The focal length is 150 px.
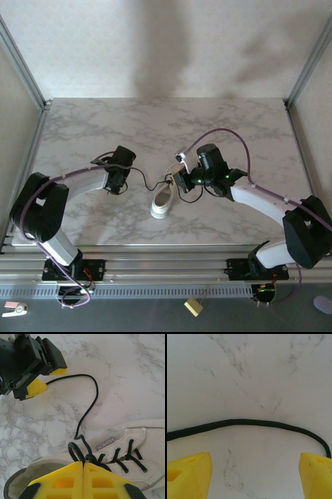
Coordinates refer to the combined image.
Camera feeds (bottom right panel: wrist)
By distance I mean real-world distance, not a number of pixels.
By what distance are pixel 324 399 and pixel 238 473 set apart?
0.09 meters

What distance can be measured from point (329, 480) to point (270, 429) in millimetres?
58

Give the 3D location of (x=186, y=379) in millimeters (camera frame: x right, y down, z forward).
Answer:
(-36, -21, 88)

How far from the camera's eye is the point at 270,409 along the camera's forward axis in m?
0.11

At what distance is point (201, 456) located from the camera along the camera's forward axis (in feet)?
0.28

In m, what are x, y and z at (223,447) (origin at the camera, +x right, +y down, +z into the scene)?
(-0.018, 0.021, 0.105)

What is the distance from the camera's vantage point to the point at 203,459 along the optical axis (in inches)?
3.26

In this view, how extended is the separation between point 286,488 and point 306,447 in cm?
4.0

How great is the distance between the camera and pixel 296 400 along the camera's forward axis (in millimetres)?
115

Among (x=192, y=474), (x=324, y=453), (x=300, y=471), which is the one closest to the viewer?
(x=192, y=474)

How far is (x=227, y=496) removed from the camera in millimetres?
115

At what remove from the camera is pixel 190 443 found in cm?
9.7

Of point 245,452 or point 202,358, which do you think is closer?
point 202,358

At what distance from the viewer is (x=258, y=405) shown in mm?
106

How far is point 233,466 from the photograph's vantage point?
111 millimetres

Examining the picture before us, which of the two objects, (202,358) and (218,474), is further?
(218,474)

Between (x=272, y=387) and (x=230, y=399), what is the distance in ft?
0.10
